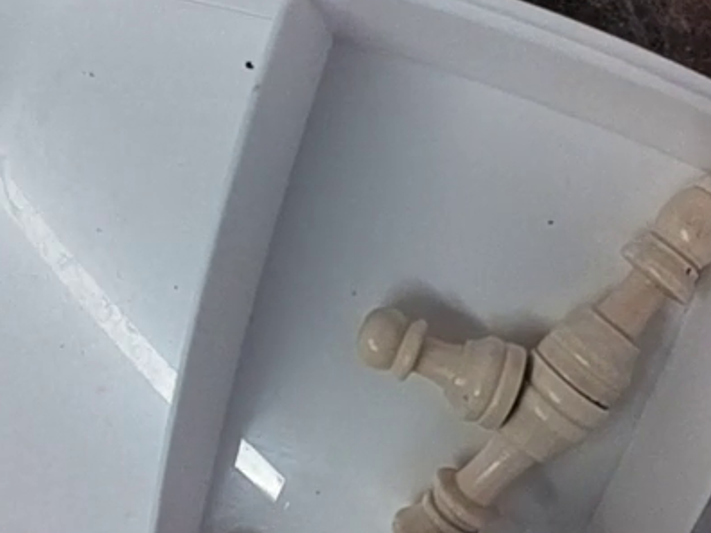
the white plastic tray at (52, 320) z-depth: 119 mm.
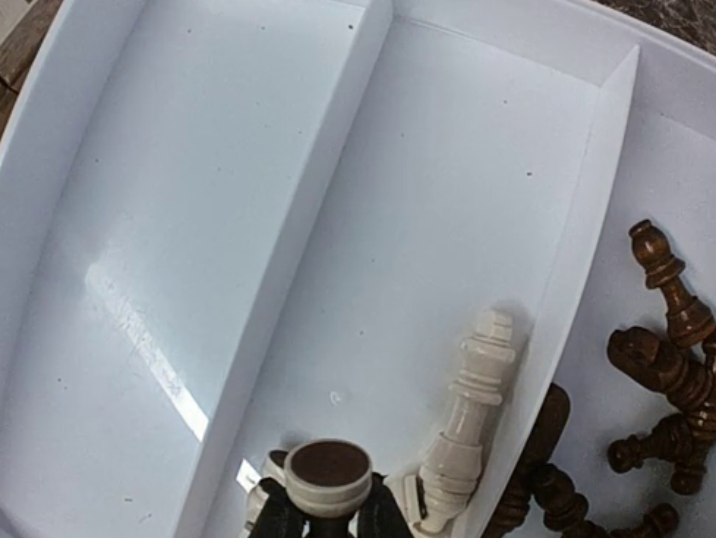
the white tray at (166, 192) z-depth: 166 mm.
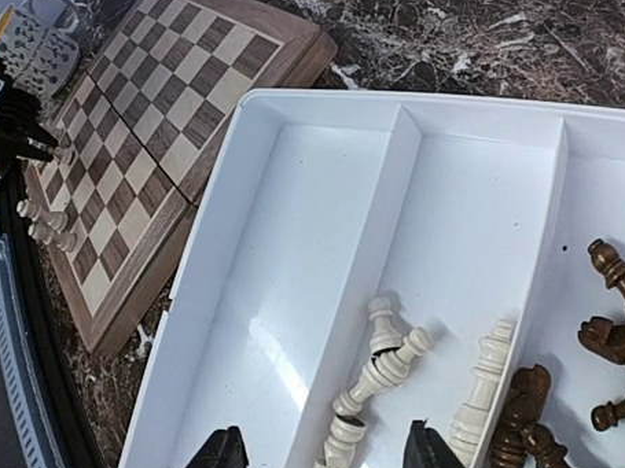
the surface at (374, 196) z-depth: 221 mm.
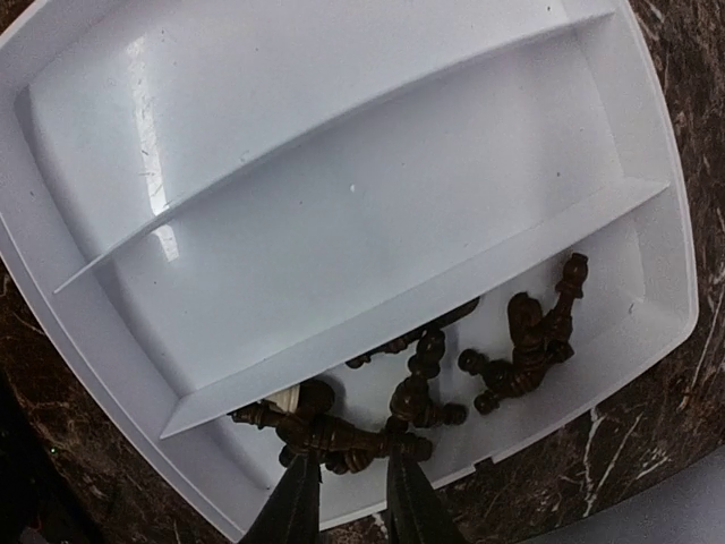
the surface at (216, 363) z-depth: 176 mm.
